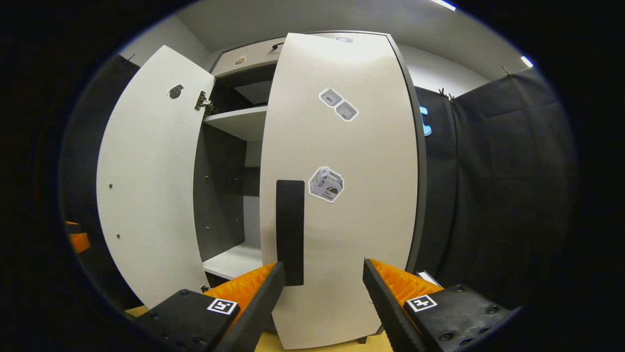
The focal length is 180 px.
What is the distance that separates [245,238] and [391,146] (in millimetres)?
633

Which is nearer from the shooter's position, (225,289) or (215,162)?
(225,289)

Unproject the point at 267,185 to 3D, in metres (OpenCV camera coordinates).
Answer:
(-0.077, 0.018, 0.291)

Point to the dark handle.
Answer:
[290,232]

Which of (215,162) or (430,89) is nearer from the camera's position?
(215,162)

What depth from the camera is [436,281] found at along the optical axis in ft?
2.377

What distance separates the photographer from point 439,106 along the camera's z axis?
869mm

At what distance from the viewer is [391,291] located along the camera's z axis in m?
0.078

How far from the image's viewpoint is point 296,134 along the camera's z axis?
29.6 centimetres

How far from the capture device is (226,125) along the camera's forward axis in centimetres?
44.0

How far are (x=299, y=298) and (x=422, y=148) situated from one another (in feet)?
1.343

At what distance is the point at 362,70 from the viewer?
29.8 centimetres

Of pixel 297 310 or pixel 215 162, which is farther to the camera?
pixel 215 162

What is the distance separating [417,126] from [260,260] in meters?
0.566

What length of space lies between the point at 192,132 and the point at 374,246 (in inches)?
18.75

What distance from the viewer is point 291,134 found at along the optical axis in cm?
29.6

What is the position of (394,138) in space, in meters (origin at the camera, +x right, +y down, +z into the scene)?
(0.144, -0.076, 0.279)

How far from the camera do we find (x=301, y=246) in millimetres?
275
